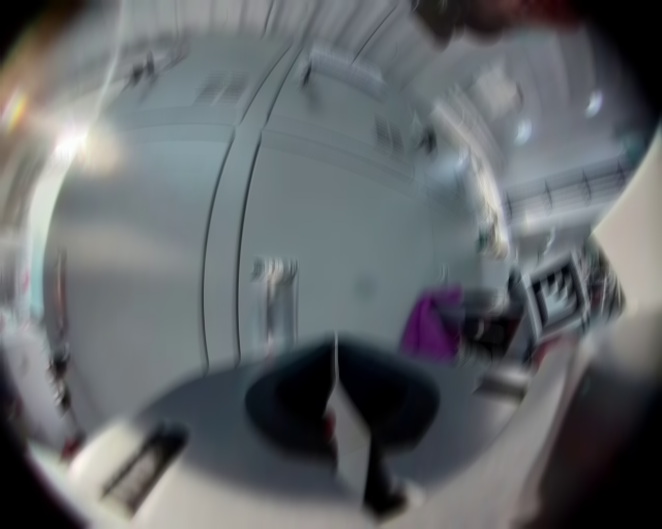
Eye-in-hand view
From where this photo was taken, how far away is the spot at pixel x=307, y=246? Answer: 0.158 meters
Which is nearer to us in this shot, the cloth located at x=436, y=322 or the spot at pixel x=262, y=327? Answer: The spot at pixel x=262, y=327
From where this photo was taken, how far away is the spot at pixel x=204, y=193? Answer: 0.118 meters
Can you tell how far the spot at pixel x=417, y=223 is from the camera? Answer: 0.238 meters
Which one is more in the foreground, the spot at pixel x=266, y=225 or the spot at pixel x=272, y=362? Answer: The spot at pixel x=272, y=362
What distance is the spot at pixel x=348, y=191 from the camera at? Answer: 0.186 meters
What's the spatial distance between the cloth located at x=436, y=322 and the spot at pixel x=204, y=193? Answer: 0.309 meters
